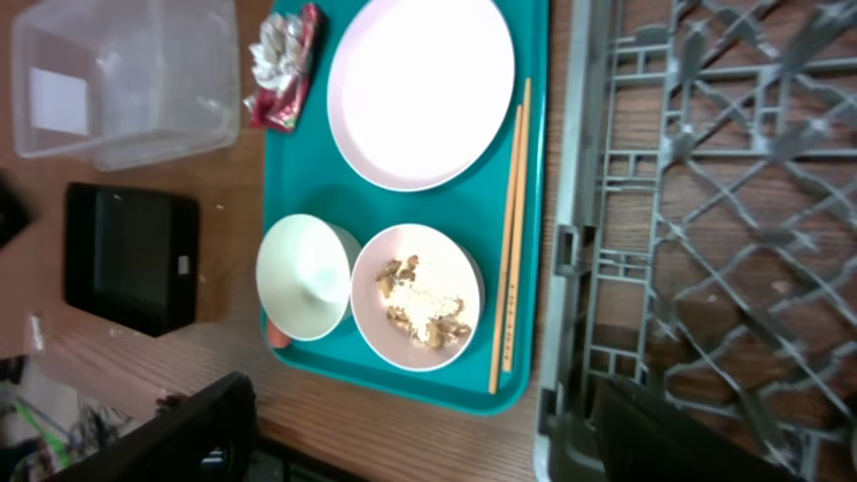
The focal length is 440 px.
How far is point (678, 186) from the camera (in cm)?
29.9
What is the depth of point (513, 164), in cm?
35.5
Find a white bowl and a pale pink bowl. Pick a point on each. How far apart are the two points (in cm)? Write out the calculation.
White bowl: at (308, 249), depth ≈ 45.0 cm
Pale pink bowl: at (406, 240), depth ≈ 38.3 cm
Difference across the image ≈ 10.4 cm
Depth difference = 45.0 - 38.3 = 6.7 cm
Distance = √(difference across the image² + depth difference²) = √(10.4² + 6.7²) = 12.4 cm
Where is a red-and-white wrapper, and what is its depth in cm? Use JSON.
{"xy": [284, 47], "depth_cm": 43.8}
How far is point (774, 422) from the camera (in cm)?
26.8
